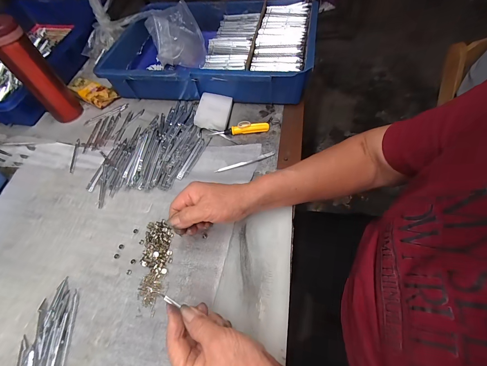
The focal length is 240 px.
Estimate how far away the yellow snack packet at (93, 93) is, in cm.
54.9
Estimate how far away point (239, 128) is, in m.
0.450
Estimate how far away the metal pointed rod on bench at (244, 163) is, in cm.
42.2
